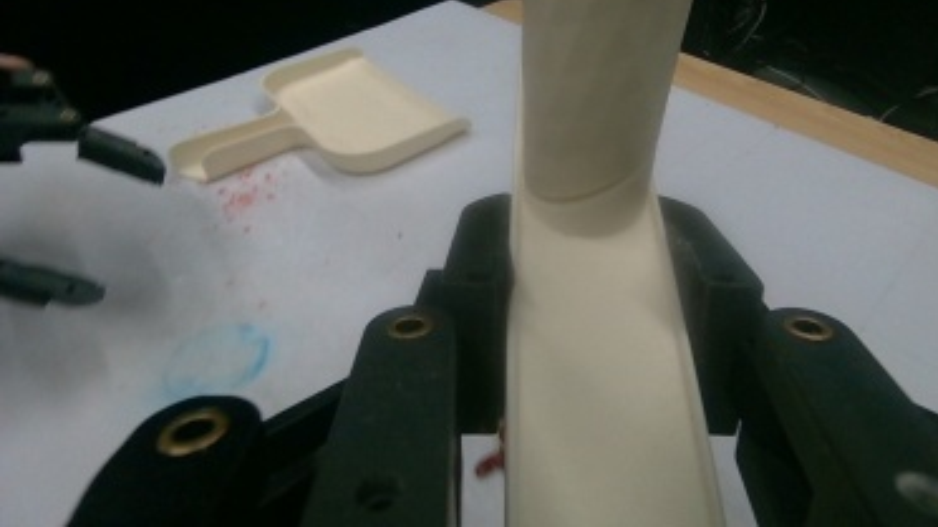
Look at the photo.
[request] how long is the thing, the handle seen at (220, 152)
Measure in cm.
[reply] ~8.2 cm
[request] i need the depth for the handle seen at (220, 152)
Measure in cm.
[reply] ~37.2 cm
[request] Does the width of the handle seen at (220, 152) exceed 7.2 cm?
[reply] nope
